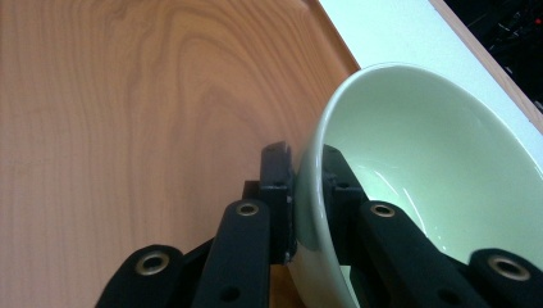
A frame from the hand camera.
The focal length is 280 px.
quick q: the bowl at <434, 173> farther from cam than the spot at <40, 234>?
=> Yes
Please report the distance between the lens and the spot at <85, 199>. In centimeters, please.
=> Approx. 14.3 centimeters
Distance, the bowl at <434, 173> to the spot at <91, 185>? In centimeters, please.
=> Approx. 19.1 centimeters
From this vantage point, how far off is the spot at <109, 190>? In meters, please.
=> Approx. 0.149 meters
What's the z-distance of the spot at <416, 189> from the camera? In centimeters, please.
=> Approx. 16.8 centimeters
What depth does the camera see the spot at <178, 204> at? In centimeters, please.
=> Approx. 15.6 centimeters
